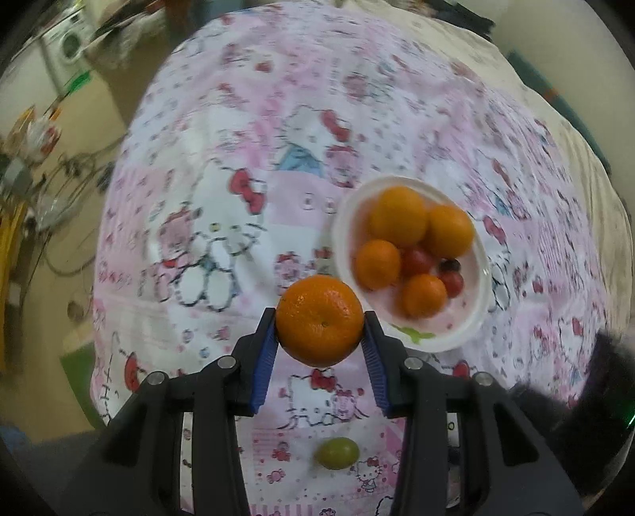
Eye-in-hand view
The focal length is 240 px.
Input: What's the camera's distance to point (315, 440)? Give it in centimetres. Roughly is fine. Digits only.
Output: 16
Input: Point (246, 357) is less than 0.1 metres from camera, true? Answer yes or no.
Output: Yes.
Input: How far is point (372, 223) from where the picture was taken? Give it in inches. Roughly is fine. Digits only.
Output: 9
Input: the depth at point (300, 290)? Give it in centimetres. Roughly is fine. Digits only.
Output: 11
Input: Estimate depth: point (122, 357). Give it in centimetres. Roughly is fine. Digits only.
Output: 16
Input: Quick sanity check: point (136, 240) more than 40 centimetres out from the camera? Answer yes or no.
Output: No.
